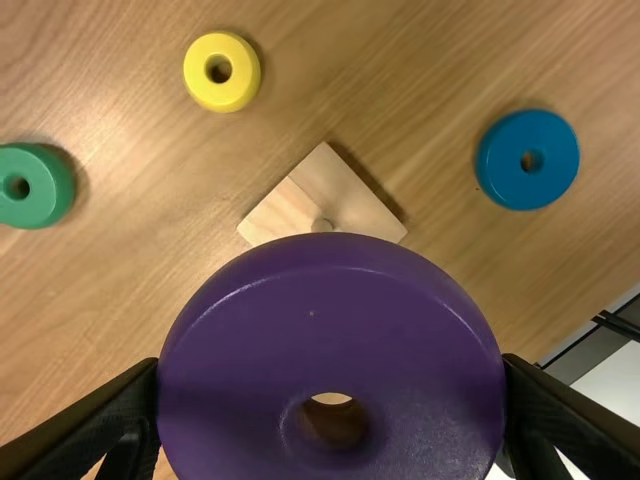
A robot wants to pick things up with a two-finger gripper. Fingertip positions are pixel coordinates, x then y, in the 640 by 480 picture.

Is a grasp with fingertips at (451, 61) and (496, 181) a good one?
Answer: No

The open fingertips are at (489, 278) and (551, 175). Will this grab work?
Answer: No

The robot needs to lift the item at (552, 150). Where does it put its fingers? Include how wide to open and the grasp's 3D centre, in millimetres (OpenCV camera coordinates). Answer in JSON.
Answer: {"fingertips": [[510, 222], [528, 95]], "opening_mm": 87, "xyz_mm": [137, -54, 272]}

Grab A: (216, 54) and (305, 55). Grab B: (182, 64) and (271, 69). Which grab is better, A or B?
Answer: B

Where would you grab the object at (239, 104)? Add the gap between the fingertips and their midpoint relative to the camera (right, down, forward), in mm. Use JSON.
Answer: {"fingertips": [[195, 119], [259, 31]], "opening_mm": 71, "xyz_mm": [-64, -107, 257]}

